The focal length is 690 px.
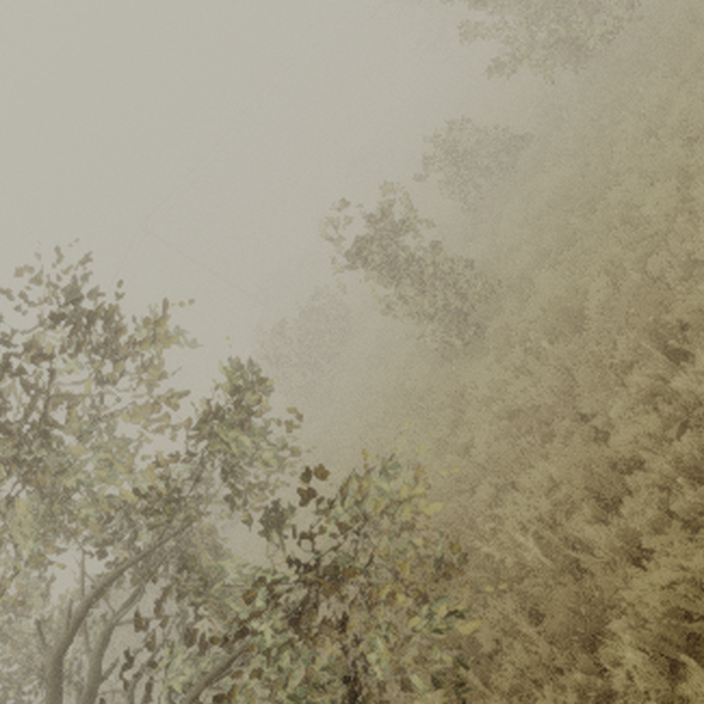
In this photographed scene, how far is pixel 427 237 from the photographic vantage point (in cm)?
2095

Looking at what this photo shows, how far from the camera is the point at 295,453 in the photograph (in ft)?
23.2

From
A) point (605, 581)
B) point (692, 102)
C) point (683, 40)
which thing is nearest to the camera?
point (605, 581)

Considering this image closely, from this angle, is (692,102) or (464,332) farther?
(464,332)

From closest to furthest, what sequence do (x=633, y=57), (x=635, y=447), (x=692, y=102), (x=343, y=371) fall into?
(x=635, y=447), (x=692, y=102), (x=633, y=57), (x=343, y=371)

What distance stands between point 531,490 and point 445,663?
89.1 inches

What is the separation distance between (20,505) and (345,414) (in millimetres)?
11922

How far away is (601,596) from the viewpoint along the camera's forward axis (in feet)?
18.5

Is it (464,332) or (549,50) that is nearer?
(464,332)

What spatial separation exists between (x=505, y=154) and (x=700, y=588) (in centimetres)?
1253

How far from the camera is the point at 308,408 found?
21.6 metres

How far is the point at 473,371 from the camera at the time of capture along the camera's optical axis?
9937 millimetres

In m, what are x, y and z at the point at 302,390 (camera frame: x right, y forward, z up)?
(-1.66, 22.14, -1.33)

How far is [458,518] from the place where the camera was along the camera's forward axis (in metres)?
8.02

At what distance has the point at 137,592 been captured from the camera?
25.6 feet

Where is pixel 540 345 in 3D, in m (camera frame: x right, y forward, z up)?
(2.48, 9.46, 0.04)

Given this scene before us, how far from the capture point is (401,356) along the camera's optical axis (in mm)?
15137

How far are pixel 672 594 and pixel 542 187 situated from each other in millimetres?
9051

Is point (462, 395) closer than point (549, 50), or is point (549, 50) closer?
point (462, 395)

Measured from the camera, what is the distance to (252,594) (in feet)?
15.6

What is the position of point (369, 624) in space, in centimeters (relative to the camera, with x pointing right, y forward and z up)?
(13, 530, -216)

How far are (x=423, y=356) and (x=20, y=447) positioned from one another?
8.37m
